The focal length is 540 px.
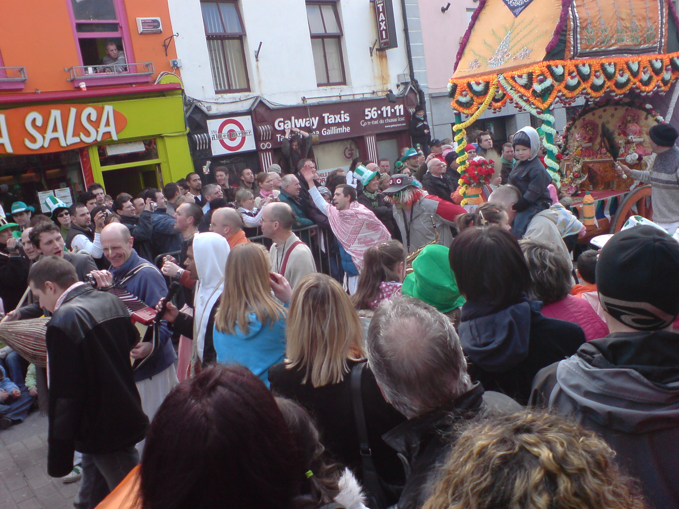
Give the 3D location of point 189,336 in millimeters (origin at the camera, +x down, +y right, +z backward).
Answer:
(558, -1019, -3633)

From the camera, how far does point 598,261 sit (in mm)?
1681

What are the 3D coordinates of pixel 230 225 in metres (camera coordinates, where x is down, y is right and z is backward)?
(-0.26, -0.96, -4.73)

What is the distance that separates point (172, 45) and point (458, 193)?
6.88 metres

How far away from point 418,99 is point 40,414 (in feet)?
41.5

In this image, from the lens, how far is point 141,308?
11.3 feet

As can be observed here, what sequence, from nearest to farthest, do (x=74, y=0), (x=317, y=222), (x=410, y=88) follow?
(x=317, y=222), (x=74, y=0), (x=410, y=88)

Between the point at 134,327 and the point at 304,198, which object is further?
the point at 304,198

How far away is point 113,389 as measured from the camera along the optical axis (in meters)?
2.99

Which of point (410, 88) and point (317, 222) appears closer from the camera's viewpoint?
point (317, 222)

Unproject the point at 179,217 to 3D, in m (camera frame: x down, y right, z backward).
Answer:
(-0.35, -1.51, -5.05)

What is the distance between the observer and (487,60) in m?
8.50

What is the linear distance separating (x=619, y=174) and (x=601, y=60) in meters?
2.45

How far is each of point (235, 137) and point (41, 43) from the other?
403cm

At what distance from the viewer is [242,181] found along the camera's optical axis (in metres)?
11.2

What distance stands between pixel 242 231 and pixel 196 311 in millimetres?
1351

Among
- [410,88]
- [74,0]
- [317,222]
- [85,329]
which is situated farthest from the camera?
[410,88]

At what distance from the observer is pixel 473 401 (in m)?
1.71

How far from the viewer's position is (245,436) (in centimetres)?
122

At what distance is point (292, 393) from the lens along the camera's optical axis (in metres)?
2.29

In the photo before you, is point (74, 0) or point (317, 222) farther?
point (74, 0)

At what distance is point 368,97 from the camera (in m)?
14.3

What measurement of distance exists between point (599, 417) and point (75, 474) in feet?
13.0
